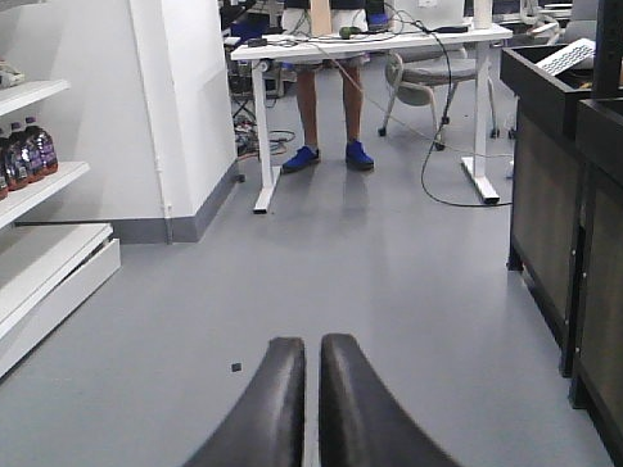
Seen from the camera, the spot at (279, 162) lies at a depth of 377.5 centimetres.
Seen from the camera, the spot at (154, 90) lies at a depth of 249.0 centimetres.
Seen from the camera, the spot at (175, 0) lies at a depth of 253.0 centimetres.
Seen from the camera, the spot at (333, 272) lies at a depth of 234.5 centimetres.
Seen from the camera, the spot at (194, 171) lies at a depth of 271.6 centimetres.
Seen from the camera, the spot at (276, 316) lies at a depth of 207.2 centimetres.
